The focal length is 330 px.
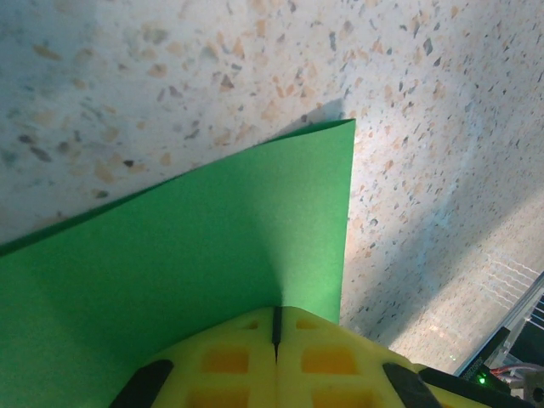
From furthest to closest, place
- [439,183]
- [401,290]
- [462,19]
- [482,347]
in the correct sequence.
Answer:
[482,347], [401,290], [439,183], [462,19]

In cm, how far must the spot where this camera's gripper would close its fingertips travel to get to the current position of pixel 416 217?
7.0

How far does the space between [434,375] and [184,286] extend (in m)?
0.11

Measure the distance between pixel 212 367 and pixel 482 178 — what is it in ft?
0.48

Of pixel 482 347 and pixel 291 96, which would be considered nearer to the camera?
pixel 291 96

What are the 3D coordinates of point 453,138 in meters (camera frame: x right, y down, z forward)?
(0.065, -0.023, 0.117)

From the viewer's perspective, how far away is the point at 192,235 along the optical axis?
2.50 inches

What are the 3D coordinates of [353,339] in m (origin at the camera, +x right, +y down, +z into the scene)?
(0.017, 0.029, 0.071)

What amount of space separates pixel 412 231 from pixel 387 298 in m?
0.03

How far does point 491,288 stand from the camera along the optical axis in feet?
0.94

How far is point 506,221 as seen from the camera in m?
0.22

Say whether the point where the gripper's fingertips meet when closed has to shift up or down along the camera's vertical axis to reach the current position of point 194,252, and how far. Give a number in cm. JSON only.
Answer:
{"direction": "up", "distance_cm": 2.4}

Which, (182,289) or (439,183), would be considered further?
(439,183)

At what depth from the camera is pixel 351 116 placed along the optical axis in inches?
3.09

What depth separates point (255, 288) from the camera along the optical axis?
3.20 inches

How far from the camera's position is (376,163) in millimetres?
94

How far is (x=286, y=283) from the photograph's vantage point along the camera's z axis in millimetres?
88

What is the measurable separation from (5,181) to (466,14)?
0.11 meters

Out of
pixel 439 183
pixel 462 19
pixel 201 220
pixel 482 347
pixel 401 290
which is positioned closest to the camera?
pixel 201 220

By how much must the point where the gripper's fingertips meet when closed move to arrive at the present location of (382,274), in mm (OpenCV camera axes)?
(42, -7, 36)

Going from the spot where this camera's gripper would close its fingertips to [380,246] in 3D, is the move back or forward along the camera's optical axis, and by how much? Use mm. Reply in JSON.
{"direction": "forward", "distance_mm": 24}

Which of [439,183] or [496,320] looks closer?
[439,183]

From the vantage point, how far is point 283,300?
90 millimetres

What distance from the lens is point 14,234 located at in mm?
46

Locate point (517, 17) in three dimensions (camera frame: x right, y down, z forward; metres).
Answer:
(0.081, -0.061, 0.108)

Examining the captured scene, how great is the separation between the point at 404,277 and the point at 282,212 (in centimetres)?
9.4

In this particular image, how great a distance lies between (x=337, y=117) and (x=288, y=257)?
0.04 m
